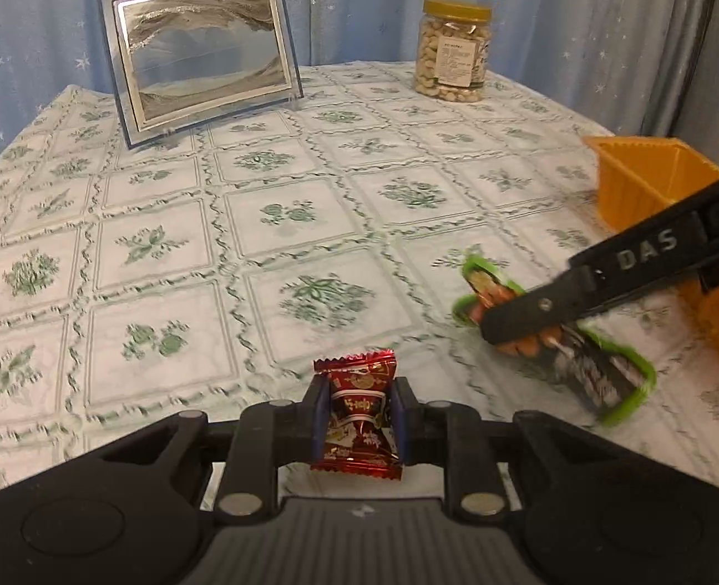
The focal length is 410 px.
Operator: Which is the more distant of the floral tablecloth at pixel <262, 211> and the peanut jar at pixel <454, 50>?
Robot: peanut jar
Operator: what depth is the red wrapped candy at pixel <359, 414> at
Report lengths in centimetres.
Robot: 14
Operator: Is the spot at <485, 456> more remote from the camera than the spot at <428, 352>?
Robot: no
